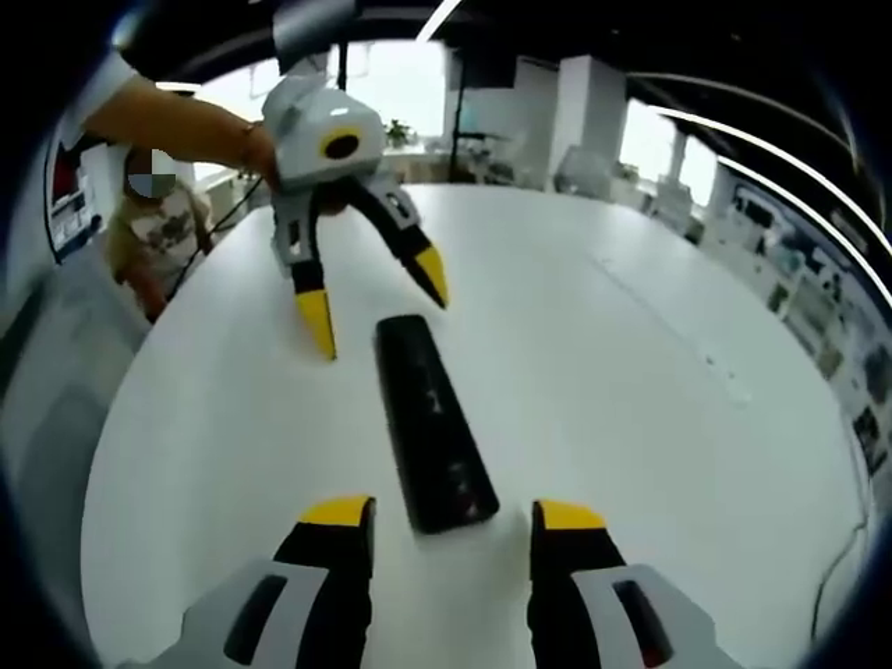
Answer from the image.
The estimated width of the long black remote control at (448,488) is 4.0 cm.
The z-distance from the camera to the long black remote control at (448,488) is 12.7 cm.
